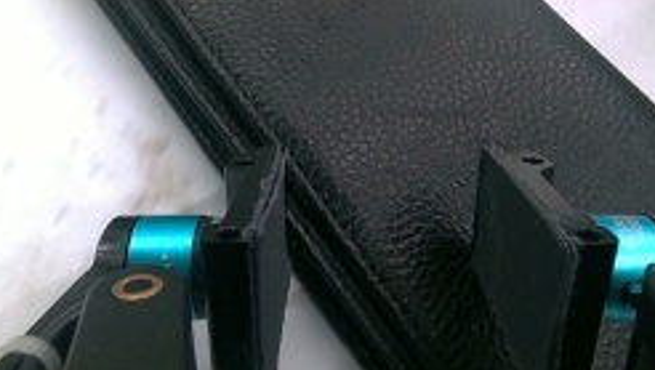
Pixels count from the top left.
how far away is the point at (227, 296) from the camera in this shot
I need it in mm. Digits only. Answer: 73
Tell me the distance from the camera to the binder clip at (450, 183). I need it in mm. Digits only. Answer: Binder clip not found
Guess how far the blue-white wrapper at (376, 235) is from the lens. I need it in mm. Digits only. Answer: Blue-white wrapper not found
Tell me the distance from the viewpoint to the point at (14, 206). I need it in mm. Digits only. Answer: 110
